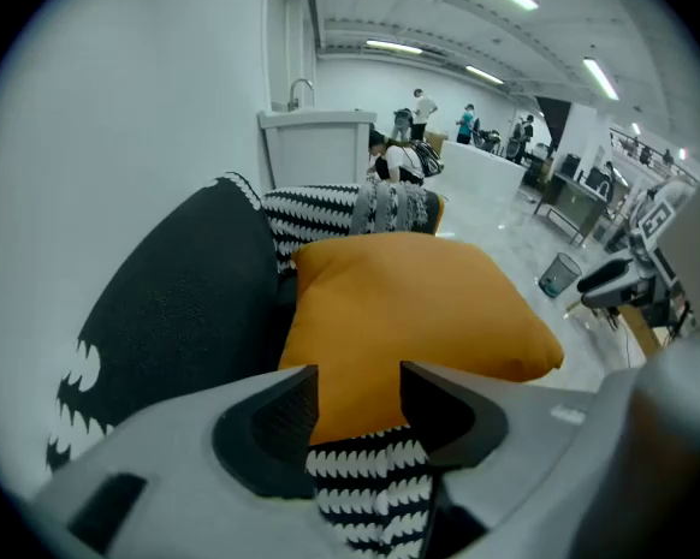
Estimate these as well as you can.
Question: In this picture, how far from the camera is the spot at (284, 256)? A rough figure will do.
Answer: About 53 cm.

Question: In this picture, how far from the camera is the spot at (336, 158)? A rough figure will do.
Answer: About 75 cm.

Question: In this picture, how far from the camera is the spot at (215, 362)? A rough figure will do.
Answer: About 22 cm.

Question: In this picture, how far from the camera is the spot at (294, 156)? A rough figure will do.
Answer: About 71 cm.

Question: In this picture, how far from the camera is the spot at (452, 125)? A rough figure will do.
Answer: About 323 cm.

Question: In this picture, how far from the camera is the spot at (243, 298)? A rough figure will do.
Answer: About 32 cm.

